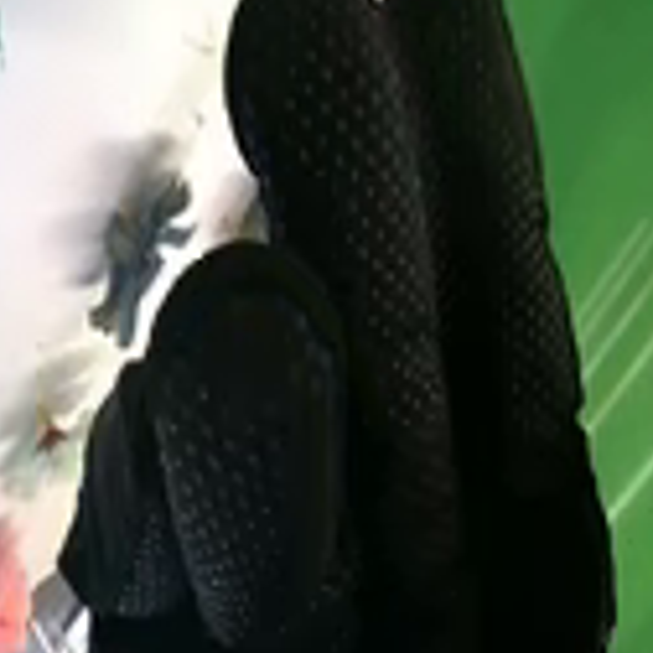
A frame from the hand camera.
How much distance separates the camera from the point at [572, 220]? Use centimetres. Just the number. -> 122.1
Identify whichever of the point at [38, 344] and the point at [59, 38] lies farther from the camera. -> point at [38, 344]
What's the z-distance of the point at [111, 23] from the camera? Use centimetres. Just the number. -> 18.3
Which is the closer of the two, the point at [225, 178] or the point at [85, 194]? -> point at [85, 194]
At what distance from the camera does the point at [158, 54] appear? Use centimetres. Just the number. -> 20.6
